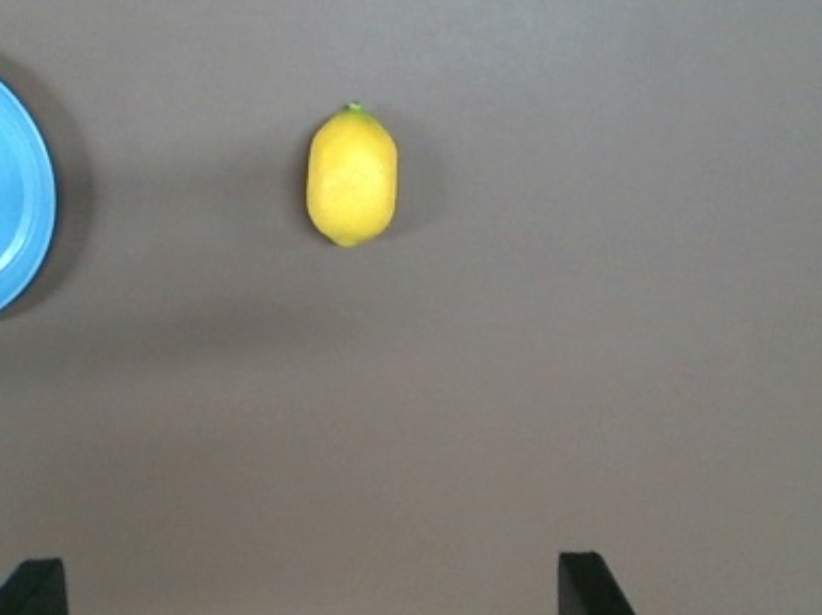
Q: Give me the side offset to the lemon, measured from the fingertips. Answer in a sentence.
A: It's 0.004 m to the right.
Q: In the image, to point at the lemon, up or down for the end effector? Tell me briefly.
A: Needs to go up.
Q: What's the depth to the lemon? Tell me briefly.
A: Roughly 0.520 m from the viewpoint.
